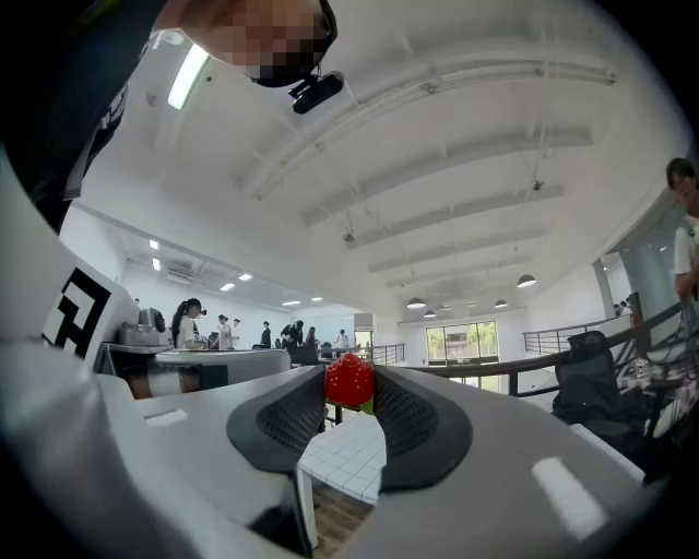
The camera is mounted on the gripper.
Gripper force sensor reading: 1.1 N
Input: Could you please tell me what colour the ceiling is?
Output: White
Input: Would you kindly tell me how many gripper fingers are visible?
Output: Two
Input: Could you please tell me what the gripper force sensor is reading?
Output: 1.1 N
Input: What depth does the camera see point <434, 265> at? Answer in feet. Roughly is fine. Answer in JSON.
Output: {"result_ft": 17}
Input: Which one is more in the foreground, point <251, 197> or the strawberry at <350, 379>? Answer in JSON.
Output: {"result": "strawberry at <350, 379>"}
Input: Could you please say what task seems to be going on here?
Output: Gripping a toy-like strawberry
